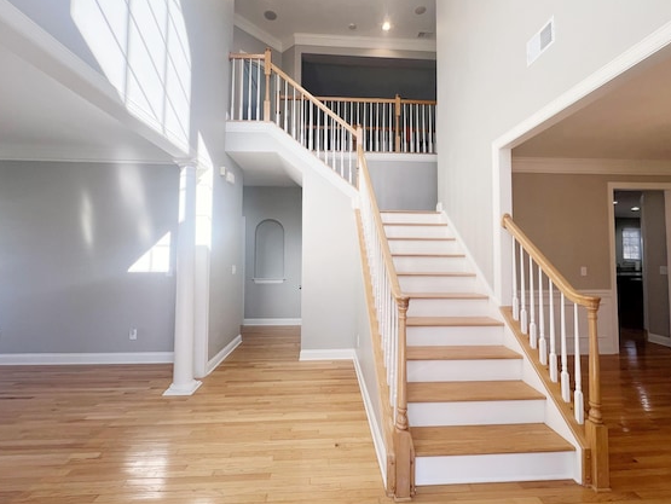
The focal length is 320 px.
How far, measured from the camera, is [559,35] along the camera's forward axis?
1.95m

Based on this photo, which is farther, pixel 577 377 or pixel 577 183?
pixel 577 183

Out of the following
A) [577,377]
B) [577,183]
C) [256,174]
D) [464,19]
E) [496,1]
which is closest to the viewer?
[577,377]

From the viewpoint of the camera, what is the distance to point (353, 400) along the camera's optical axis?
3030 mm

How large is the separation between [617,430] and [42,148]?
21.8ft

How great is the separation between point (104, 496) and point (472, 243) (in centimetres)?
339

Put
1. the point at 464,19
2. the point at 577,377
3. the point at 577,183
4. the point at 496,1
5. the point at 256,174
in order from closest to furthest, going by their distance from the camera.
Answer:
the point at 577,377
the point at 496,1
the point at 464,19
the point at 577,183
the point at 256,174

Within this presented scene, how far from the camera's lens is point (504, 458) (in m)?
1.88

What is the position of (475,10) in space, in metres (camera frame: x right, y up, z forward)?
(1.41, 2.42, 3.10)

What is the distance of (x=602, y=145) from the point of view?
356cm

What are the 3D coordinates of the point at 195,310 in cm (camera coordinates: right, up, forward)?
(-152, -63, 361)

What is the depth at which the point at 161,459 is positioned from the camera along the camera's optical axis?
2222 mm

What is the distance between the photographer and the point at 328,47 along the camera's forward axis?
6.53 metres

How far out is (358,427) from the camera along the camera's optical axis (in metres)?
2.55

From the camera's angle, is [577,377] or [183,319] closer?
[577,377]

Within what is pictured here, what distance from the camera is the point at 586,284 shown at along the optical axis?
4.23 meters

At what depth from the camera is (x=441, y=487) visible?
1.86 m

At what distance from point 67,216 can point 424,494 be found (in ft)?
16.5

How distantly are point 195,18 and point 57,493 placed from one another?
4056mm

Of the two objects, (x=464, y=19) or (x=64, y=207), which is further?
(x=64, y=207)

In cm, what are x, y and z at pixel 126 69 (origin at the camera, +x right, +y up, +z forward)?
(-138, 122, 218)

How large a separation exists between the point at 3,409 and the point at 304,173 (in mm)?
3749

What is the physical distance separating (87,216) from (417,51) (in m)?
6.57
